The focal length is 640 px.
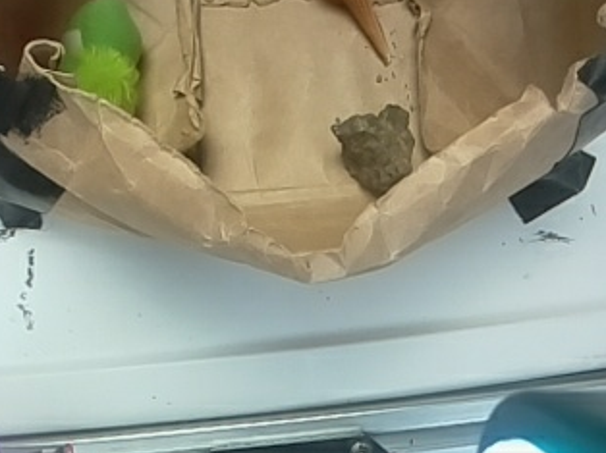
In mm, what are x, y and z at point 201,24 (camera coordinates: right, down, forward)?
(-46, -94, 291)

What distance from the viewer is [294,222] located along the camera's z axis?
0.926 feet

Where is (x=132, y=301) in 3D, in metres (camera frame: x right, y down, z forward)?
(-0.075, 0.033, 0.276)

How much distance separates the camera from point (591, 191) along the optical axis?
0.302 m

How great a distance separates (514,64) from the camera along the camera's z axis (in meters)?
0.301

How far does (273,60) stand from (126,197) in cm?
14.9

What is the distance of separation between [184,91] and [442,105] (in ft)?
0.371

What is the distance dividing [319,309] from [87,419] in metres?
0.113

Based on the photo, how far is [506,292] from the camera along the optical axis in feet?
0.962

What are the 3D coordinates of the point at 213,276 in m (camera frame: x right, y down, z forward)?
(-0.039, 0.022, 0.280)

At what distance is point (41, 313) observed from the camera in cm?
27.2

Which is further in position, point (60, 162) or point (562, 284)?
point (562, 284)

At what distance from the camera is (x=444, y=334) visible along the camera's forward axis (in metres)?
0.288

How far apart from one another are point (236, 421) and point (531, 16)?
0.744 ft

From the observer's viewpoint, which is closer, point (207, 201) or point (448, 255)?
point (207, 201)

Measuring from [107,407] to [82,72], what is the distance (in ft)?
0.472

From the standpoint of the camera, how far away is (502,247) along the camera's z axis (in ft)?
0.968

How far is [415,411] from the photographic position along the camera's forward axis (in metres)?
0.284

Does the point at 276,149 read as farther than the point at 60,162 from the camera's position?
Yes

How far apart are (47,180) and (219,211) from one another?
0.195 feet

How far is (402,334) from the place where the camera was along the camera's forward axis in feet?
0.941
